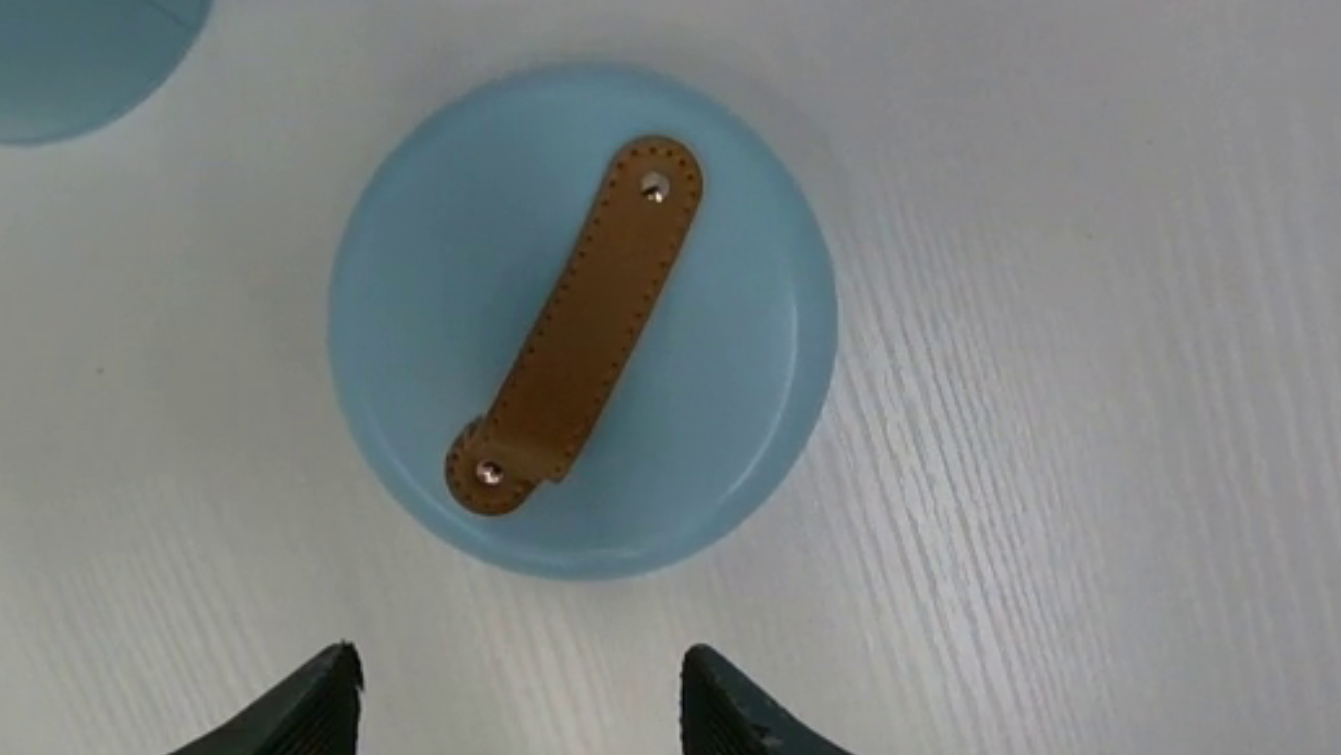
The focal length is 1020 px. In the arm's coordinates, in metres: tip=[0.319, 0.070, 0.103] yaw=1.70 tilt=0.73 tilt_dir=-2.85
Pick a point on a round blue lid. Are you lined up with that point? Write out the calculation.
Round blue lid: at (468, 221)
Where the gripper would land, going straight down: (564, 568)
Error right in the picture ≈ -0.019 m
Error up in the picture ≈ 0.071 m
Picture right, in the arm's axes = (cos(yaw), sin(yaw)) = (cos(1.70), sin(1.70)) = (-0.129, 0.992)
Picture up, in the arm's axes = (-sin(yaw), cos(yaw)) = (-0.992, -0.129)
Move = error right * picture right + error up * picture up = -0.019 * (-0.129, 0.992) + 0.071 * (-0.992, -0.129) = (-0.068, -0.028) m
New position = tip + move = (0.319, 0.070) + (-0.068, -0.028) = (0.251, 0.042) m
Distance to move = sqrt((-0.068)^2 + (-0.028)^2) = 0.074 m
Lined up (within 0.02 m)? 0.074 >= 0.02, so no
